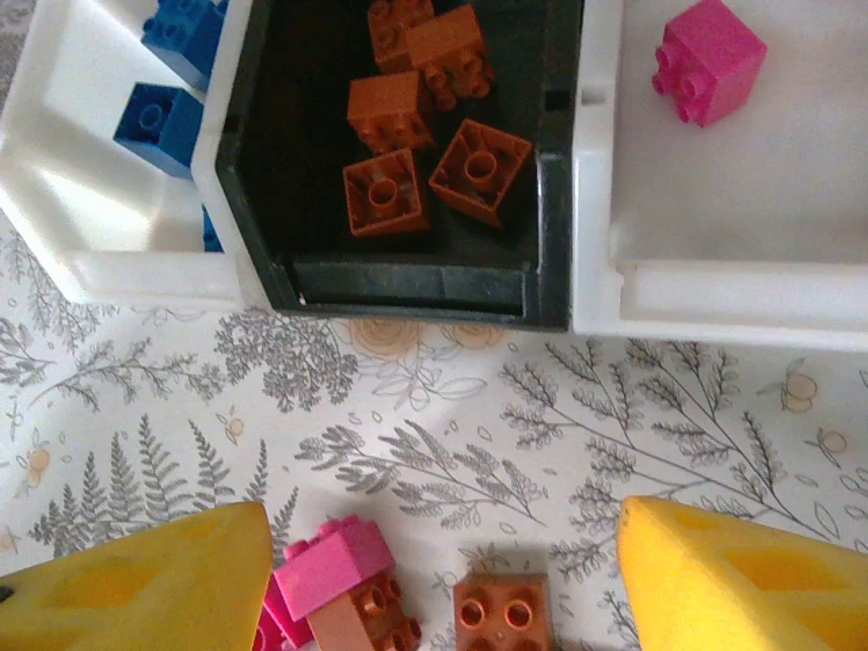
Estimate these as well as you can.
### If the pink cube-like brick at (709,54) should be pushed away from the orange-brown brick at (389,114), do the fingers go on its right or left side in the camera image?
left

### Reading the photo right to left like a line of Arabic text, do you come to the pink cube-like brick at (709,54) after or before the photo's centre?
before

